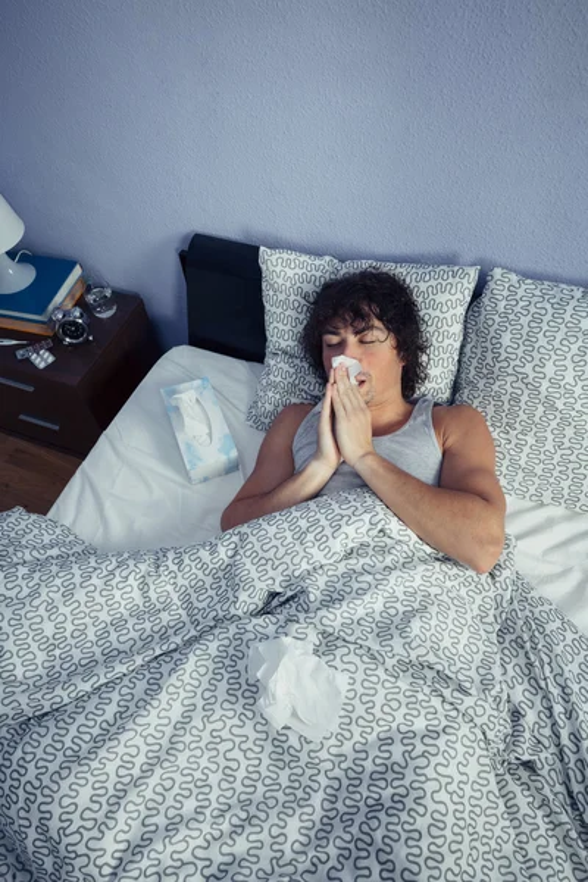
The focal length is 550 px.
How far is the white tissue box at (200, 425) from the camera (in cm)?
158.2
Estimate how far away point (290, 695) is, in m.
0.95
